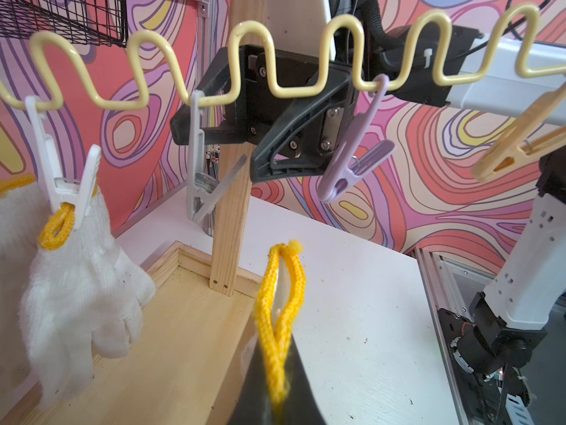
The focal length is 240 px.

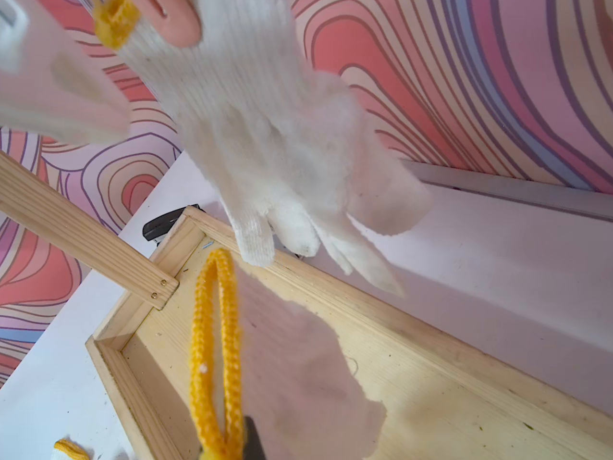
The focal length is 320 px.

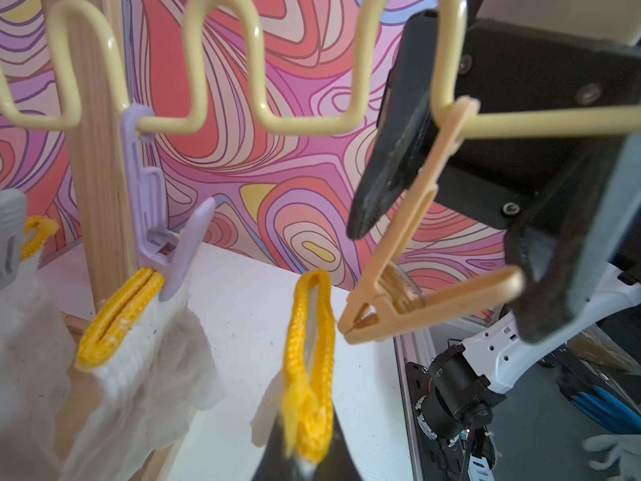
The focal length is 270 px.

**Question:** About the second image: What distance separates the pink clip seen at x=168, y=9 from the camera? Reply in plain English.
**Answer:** Somewhere near 11.7 cm.

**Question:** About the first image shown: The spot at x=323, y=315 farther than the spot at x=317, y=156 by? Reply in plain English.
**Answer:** I'd say 30.1 cm.

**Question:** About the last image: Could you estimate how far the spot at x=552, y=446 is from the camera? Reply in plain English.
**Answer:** The depth is 51.0 cm.

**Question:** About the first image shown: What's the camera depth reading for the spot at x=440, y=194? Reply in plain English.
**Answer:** The depth is 64.4 cm.

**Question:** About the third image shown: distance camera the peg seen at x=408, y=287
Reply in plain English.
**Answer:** Estimated at 8.8 cm.

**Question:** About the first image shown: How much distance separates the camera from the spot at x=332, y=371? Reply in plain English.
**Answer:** Around 40.2 cm.

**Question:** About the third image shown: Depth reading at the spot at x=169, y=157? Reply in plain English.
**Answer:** 62.8 cm.

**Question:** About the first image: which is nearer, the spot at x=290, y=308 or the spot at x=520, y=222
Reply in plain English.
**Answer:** the spot at x=290, y=308

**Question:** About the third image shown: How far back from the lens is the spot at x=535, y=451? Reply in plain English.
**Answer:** Estimated at 49.3 cm.

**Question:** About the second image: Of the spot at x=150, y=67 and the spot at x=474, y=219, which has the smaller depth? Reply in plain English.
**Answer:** Should be the spot at x=150, y=67.

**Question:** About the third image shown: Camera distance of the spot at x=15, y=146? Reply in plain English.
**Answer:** About 40.9 cm.

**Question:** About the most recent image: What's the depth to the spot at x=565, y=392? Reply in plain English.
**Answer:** Approximately 61.3 cm.

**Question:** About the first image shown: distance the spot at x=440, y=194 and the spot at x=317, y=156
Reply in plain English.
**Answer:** Approximately 60.8 cm.

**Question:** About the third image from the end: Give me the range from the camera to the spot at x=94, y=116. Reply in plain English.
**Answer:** Depth: 41.5 cm.

